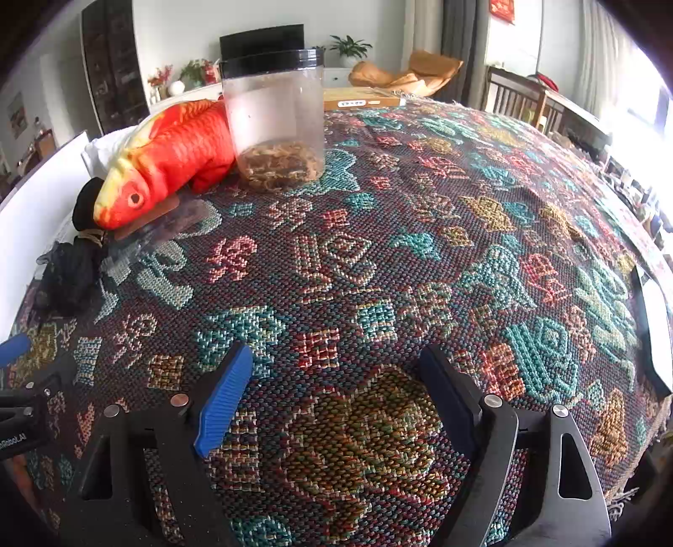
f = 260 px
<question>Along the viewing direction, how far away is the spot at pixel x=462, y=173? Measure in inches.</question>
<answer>approx. 9.4 inches</answer>
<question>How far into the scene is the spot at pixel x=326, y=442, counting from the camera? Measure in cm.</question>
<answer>approx. 9.4 centimeters</answer>
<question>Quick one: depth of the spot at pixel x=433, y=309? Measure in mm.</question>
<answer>approx. 136 millimeters</answer>
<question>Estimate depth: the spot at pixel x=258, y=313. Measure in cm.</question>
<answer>approx. 13.7 centimeters</answer>
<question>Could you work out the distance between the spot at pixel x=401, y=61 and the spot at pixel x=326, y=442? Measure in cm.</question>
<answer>approx. 308.6 centimeters</answer>
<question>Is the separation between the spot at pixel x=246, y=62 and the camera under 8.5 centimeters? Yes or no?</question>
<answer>no</answer>
